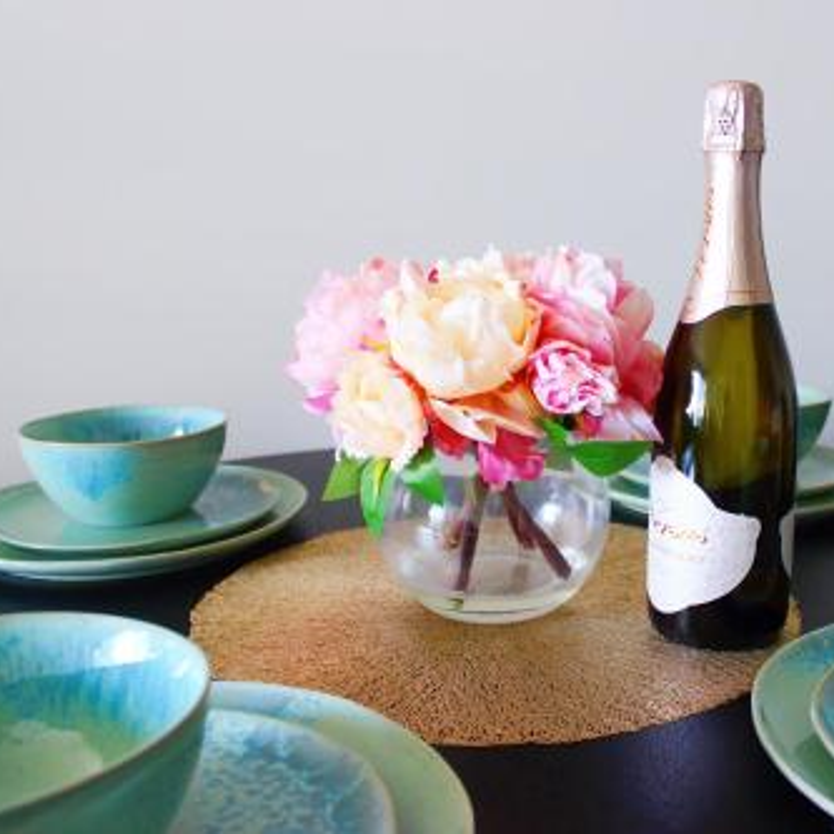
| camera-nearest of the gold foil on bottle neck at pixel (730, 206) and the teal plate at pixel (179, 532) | gold foil on bottle neck |
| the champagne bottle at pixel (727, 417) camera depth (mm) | 879 |
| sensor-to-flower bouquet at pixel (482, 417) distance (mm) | 790 |
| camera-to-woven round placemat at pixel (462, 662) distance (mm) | 827 |
